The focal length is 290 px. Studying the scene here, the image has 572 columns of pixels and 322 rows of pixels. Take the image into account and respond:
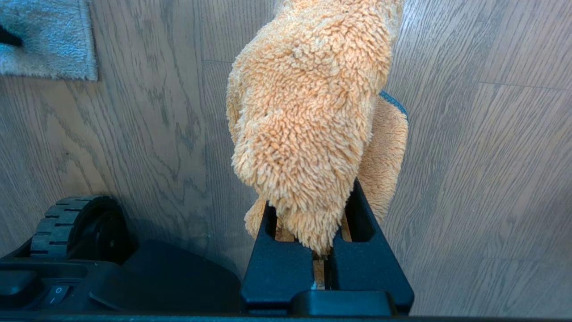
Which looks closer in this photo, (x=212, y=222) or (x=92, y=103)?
(x=92, y=103)

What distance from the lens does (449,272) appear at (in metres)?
0.57

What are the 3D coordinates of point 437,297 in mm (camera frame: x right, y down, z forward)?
(323, 290, 599)

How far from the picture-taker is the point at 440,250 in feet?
1.78

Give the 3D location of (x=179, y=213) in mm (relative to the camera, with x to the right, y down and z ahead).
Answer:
(-188, 95, 511)

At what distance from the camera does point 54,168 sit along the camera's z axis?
47.7 centimetres

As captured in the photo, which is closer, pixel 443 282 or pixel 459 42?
pixel 459 42

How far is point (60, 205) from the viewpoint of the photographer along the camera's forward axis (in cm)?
41.8

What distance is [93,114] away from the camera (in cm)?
43.5

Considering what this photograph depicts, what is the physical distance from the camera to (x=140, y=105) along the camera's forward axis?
42.7cm

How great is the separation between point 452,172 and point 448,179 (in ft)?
0.05

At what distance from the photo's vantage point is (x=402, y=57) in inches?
15.43

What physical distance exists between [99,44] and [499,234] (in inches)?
28.57

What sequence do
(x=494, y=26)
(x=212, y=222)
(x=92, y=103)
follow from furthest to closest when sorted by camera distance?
(x=212, y=222) > (x=92, y=103) > (x=494, y=26)

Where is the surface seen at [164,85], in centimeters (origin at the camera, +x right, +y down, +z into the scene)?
(-17.4, -10.7, 41.4)

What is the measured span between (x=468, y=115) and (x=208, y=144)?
1.306 ft

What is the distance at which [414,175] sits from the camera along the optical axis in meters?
0.47

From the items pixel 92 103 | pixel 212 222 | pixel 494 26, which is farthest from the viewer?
pixel 212 222

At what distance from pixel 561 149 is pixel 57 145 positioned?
0.80 metres

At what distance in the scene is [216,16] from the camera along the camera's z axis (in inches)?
14.72

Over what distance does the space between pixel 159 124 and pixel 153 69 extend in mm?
82

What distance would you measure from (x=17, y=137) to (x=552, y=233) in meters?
0.94

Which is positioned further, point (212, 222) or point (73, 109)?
point (212, 222)
